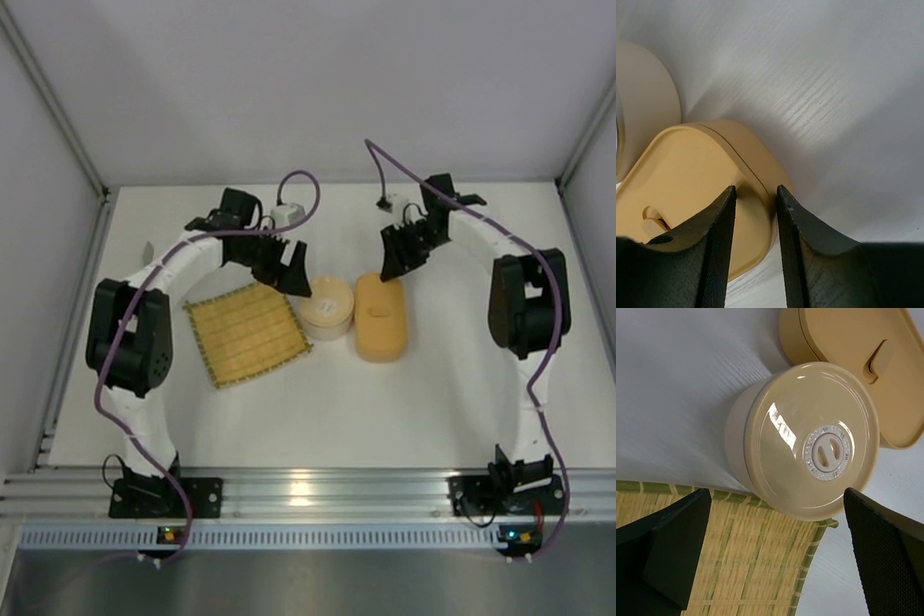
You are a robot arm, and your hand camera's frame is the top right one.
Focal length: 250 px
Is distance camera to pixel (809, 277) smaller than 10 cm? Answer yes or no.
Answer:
yes
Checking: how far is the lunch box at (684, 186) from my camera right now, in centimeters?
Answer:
It's roughly 16 cm from the lens.
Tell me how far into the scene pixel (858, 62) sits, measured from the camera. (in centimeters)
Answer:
About 15 cm.
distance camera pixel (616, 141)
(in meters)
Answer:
Estimated at 0.15 m.
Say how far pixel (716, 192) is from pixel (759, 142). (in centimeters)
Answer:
I'd say 5 cm.
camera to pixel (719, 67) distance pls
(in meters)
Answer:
Around 0.19 m.
